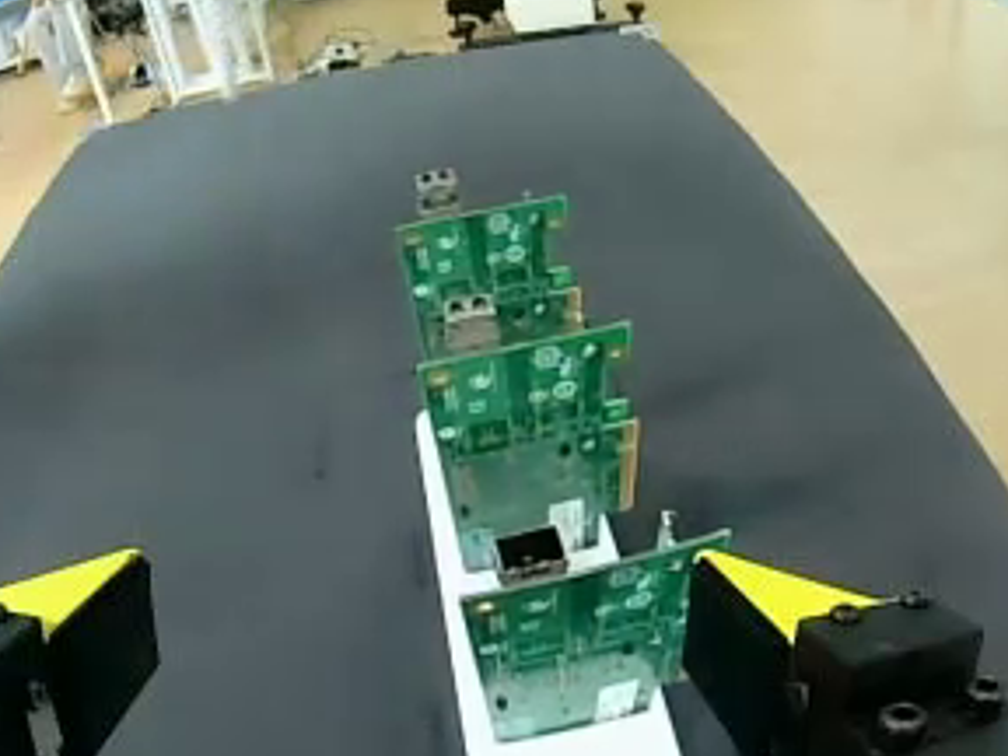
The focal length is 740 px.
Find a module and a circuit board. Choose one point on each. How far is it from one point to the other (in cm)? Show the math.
Module: pixel (537, 432), depth ≈ 23.8 cm
Circuit board: pixel (488, 285), depth ≈ 28.8 cm
Gap in the image plane ≈ 5.1 cm
Depth gap = 28.8 - 23.8 = 5.0 cm
Straight-line distance = sqrt(gap in the image plane^2 + depth gap^2) = sqrt(5.1^2 + 5.0^2) = 7.1 cm
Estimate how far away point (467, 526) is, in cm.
26.7
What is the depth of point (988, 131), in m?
1.871
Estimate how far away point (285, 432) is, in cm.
40.5
